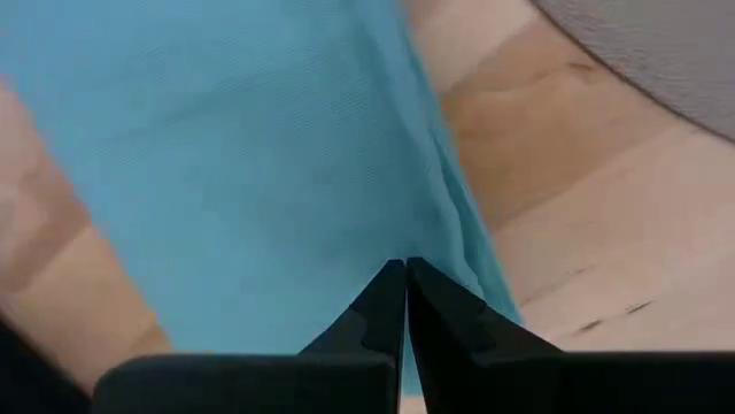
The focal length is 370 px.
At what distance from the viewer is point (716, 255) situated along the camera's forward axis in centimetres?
10.3

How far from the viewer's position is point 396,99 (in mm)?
102

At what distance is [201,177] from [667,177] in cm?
13.6

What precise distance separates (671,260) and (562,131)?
50 millimetres

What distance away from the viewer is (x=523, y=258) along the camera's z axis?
0.11m

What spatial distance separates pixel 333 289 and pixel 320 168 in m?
0.04

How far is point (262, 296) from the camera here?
0.428 ft

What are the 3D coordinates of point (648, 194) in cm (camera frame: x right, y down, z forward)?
(7.6, -0.4, 10.1)

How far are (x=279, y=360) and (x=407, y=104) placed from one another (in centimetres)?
8.2

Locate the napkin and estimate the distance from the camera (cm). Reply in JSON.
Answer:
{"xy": [264, 173], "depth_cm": 11.6}

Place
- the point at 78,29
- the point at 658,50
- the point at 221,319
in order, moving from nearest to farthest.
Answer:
the point at 658,50, the point at 78,29, the point at 221,319

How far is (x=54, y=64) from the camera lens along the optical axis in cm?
11.6

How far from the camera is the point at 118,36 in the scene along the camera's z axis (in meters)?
0.11

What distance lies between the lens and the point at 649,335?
11.4 centimetres

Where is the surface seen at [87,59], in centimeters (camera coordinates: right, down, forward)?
(-8.7, -4.7, 11.3)

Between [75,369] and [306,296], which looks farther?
[75,369]

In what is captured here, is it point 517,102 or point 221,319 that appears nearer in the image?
point 517,102

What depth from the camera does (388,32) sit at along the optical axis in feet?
0.32
